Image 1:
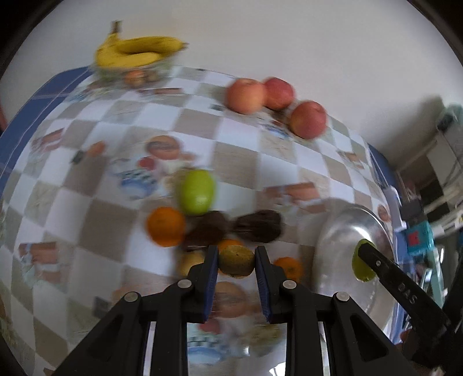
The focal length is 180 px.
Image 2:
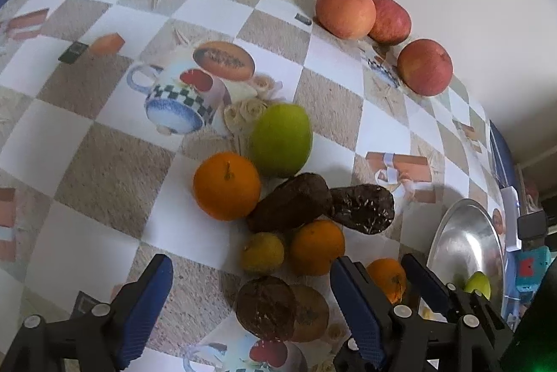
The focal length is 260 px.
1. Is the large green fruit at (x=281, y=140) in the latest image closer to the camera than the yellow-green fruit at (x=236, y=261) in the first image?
no
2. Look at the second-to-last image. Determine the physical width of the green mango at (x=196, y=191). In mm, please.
38 mm
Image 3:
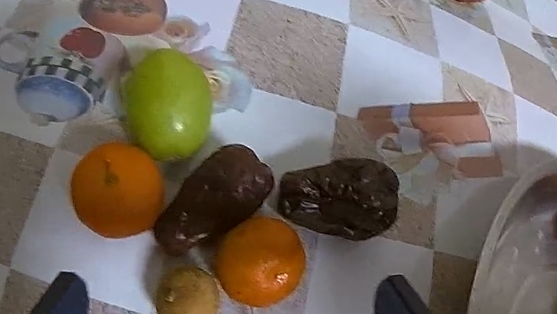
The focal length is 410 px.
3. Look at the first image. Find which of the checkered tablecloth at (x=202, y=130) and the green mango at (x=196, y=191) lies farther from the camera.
the checkered tablecloth
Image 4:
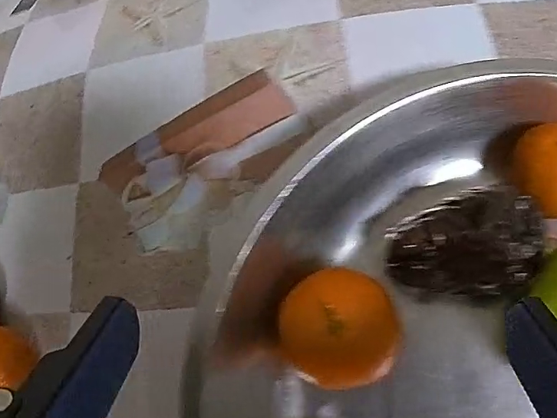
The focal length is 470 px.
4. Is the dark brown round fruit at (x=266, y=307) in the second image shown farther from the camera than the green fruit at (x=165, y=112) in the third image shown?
no
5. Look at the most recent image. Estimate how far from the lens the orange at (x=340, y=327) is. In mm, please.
133 mm
